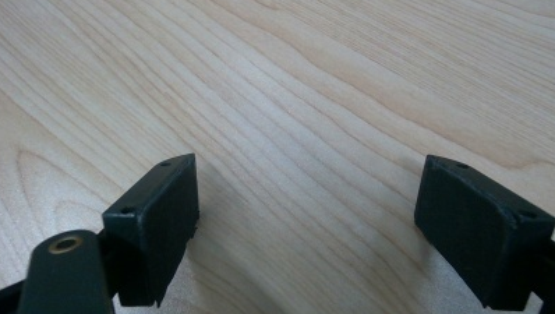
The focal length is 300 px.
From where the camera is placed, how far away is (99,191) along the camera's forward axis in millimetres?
111

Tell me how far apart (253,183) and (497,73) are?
0.394ft

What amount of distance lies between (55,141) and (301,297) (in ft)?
0.370

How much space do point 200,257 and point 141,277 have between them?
0.037 m

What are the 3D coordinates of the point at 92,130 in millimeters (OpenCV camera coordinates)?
(-76, -11, 124)

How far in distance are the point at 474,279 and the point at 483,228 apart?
13mm

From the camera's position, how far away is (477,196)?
6.8cm

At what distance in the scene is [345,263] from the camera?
0.326 feet

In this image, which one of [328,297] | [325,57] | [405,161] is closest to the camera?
[328,297]

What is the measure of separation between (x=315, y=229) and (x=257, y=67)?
7.7 centimetres

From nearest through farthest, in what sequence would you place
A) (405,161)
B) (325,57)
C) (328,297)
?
(328,297)
(405,161)
(325,57)

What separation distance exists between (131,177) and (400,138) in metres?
0.105

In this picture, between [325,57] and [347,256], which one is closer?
[347,256]

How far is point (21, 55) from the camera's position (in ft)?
0.471

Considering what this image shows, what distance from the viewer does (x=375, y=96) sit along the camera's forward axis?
130 mm

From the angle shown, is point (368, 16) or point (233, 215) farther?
point (368, 16)

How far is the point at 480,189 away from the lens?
6.8 cm

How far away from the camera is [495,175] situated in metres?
0.113

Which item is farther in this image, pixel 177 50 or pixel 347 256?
pixel 177 50

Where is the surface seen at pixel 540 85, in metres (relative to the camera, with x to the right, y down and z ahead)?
(0.115, -0.031, 0.132)

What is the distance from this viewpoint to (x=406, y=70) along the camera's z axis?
0.137m

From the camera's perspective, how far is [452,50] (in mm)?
142

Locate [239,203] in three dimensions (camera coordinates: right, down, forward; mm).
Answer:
(-14, 17, 109)
